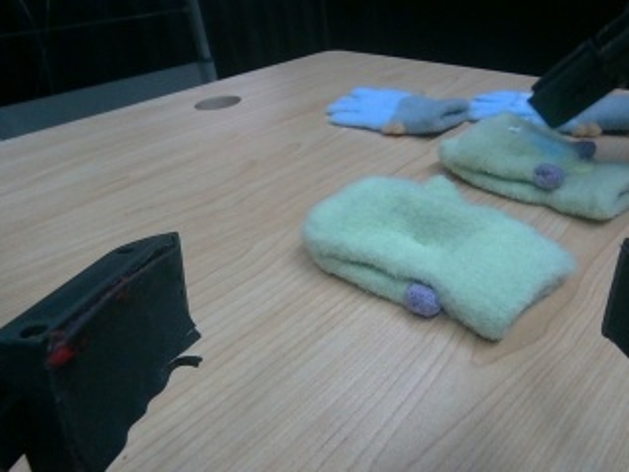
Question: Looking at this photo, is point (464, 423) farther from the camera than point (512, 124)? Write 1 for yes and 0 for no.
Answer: 0

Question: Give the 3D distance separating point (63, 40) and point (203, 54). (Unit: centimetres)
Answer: 46 centimetres

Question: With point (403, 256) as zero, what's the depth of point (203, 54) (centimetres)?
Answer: 155 centimetres

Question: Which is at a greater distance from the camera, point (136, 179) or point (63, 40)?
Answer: point (63, 40)

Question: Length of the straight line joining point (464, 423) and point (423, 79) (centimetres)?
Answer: 42 centimetres

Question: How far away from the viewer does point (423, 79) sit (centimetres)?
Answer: 47 centimetres

